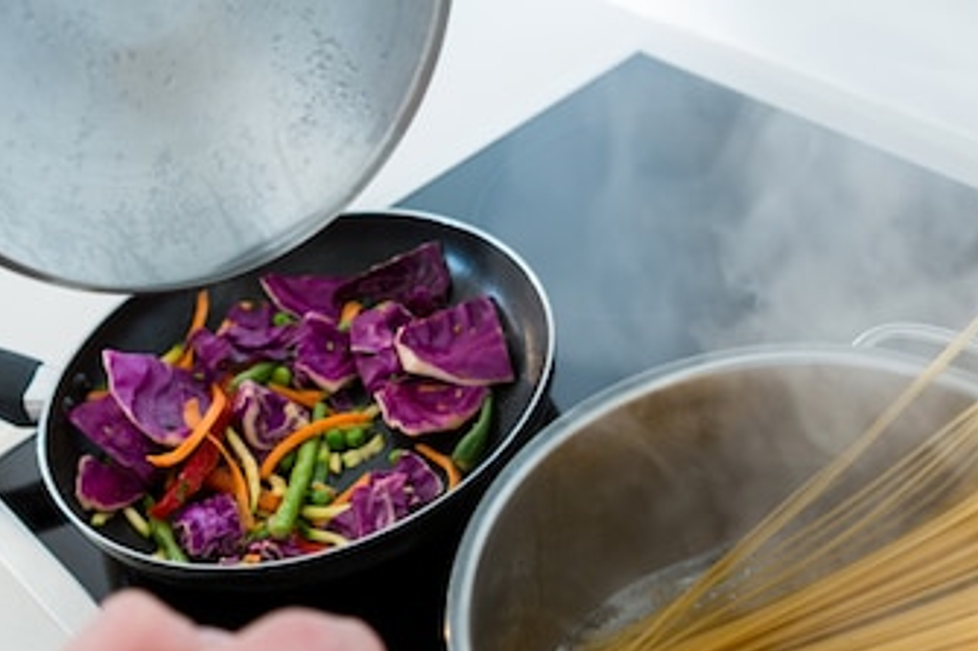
Question: If you stretched a string from the sliced carrot at 310,433 straight to the frying pan at 170,322, how long would it be?
A: 4 in
B: 6 in
Answer: A

Question: how far between the purple cabbage at 404,281 and pixel 605,118
A: 4 in
B: 7 in
C: 1 in
D: 3 in
Answer: B

Question: how far pixel 129,313 from pixel 223,369
A: 2 in
B: 4 in
Answer: A

Question: Depth reading at the purple cabbage at 404,281?
A: 11 in
B: 69 in
C: 37 in
D: 20 in
Answer: C

Question: does the frying pan at 170,322 sit further than 17 in away from the lens
A: No
B: Yes
Answer: B

Question: Which is farther from the spot the photo was taken from, the sliced carrot at 310,433 or pixel 760,629?
A: pixel 760,629
B: the sliced carrot at 310,433
Answer: B

Question: Report the depth value at pixel 129,313.
A: 75 in
B: 37 in
Answer: B

